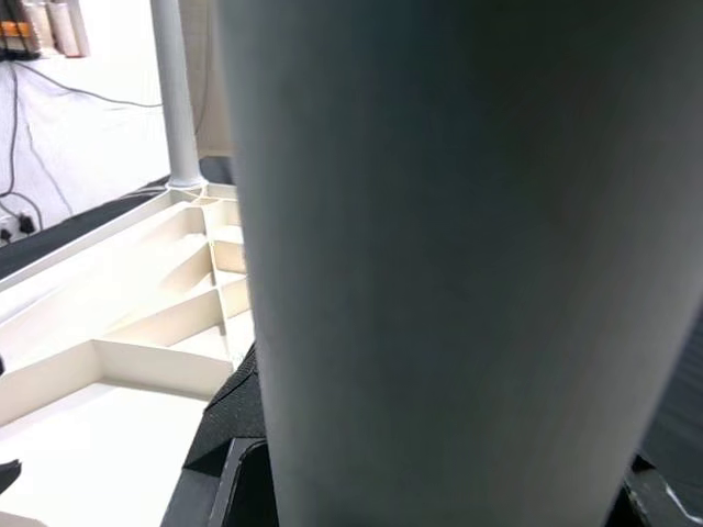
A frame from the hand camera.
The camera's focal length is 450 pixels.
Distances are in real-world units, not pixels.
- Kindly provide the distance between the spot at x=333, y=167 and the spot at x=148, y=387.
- 28.6 centimeters
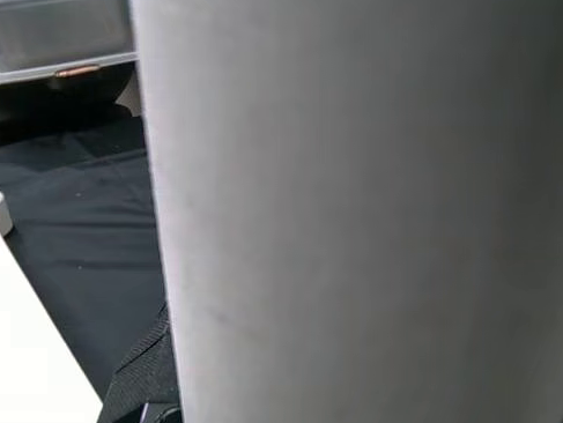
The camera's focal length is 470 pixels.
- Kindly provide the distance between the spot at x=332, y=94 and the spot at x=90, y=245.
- 40.1 centimeters
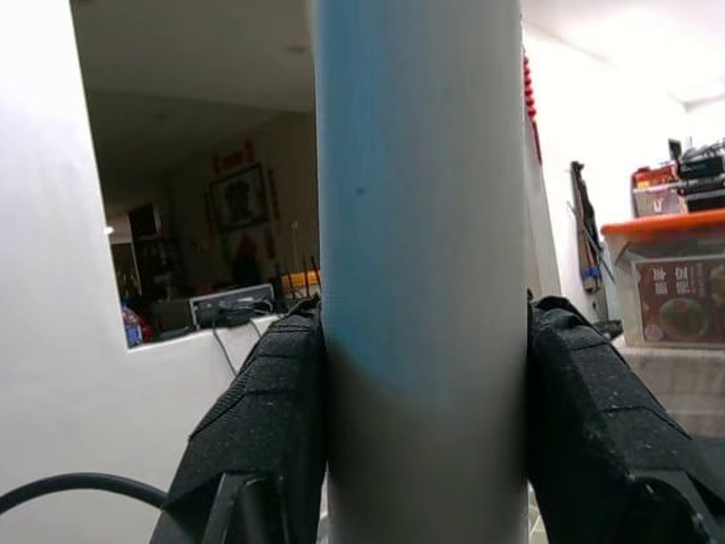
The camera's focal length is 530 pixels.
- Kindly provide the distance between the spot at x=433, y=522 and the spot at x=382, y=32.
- 7.1 centimeters
